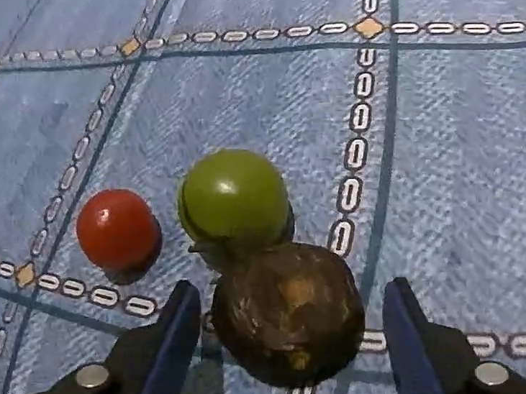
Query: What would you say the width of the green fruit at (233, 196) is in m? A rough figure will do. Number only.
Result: 0.03
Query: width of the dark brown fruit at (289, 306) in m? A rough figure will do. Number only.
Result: 0.04
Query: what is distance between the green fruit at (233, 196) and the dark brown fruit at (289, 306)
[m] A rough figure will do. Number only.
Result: 0.04
